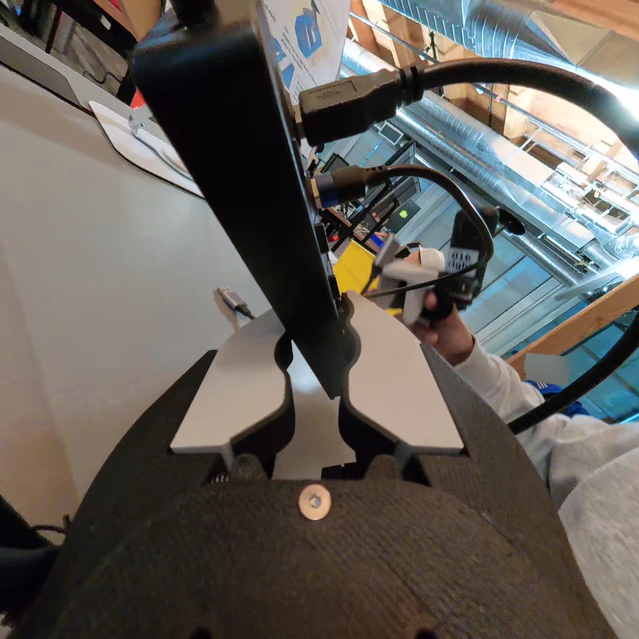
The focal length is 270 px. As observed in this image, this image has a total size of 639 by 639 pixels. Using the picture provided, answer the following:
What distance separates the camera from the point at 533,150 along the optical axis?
425.7 centimetres

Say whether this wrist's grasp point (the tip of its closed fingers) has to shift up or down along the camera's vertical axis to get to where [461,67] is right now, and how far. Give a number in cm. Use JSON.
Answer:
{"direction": "up", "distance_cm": 5.3}

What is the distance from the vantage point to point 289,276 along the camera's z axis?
2.99 inches

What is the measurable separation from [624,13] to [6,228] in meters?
4.149

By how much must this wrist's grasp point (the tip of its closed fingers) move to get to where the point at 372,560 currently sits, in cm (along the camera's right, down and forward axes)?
(1.0, 4.8, -10.1)

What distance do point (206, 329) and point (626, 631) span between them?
37.0 cm

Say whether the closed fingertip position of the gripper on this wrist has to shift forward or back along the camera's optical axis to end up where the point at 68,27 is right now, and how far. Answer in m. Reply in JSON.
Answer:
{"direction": "forward", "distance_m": 2.437}

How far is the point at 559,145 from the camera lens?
384.2 cm

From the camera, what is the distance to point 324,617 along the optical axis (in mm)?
38

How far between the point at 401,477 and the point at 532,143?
5.911 meters

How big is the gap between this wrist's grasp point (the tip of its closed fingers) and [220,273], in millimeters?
205

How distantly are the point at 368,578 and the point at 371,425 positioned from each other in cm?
3.0

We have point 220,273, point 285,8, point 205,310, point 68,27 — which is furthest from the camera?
point 68,27

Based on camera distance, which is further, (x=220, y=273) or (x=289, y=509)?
(x=220, y=273)

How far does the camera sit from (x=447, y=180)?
11.9 cm

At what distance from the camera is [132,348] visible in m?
0.170

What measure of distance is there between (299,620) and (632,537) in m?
0.359

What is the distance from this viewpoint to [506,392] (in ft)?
1.171

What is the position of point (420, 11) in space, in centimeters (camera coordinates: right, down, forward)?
(99.8, -303.6, 264.0)

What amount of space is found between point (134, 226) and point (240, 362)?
0.834 ft

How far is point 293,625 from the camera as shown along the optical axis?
3.7 centimetres

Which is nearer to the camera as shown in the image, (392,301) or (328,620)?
(328,620)

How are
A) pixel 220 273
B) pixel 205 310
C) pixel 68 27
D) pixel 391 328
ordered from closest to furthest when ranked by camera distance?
1. pixel 391 328
2. pixel 205 310
3. pixel 220 273
4. pixel 68 27

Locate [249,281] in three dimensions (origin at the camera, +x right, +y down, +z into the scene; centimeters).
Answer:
(-9.1, -5.0, 34.7)

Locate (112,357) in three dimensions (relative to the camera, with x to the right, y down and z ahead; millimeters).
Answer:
(-122, 22, 158)

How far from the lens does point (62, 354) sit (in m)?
0.140

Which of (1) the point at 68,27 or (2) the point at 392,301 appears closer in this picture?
(2) the point at 392,301
